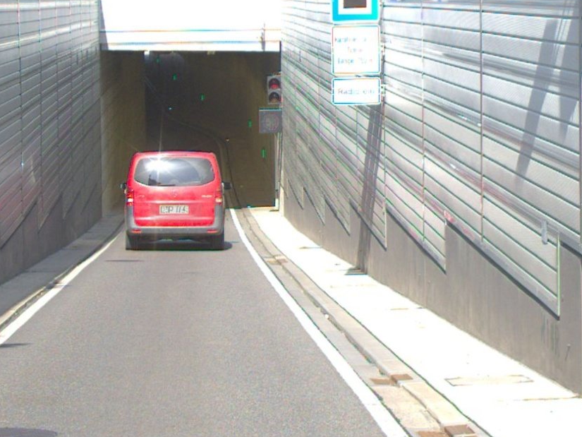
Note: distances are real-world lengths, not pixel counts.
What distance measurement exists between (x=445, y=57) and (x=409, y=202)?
16.6 feet

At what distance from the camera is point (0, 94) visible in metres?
27.7

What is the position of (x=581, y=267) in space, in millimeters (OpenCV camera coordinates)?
(1923, 326, 16084)

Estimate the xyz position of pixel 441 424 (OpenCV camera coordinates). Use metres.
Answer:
(0.91, 1.23, 14.60)

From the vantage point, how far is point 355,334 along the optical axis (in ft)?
72.2

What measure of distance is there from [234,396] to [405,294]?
11.6m

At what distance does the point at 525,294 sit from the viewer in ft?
62.2

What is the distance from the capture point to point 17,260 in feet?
98.6

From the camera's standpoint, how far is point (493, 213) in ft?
68.5

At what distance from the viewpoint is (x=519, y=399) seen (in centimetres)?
1549

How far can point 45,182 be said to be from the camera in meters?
35.0

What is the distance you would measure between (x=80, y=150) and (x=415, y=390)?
27934 mm

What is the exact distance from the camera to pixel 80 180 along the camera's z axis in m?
44.4

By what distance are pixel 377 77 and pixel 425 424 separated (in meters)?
15.4

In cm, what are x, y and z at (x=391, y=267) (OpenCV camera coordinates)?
(137, 66, 3303)

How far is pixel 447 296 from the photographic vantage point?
25.3 m

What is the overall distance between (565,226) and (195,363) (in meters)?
3.56
